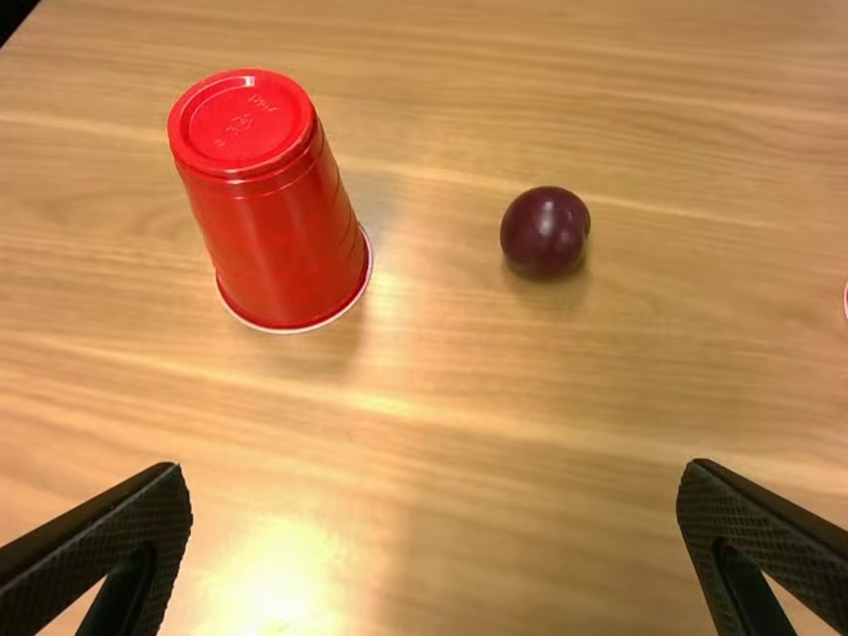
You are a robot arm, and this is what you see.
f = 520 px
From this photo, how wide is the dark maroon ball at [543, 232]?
The dark maroon ball at [543, 232]: about 1.9 inches.

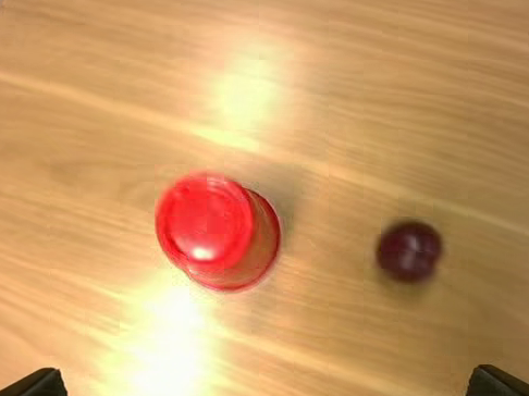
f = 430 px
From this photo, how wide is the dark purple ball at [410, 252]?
The dark purple ball at [410, 252]: about 1.8 inches.

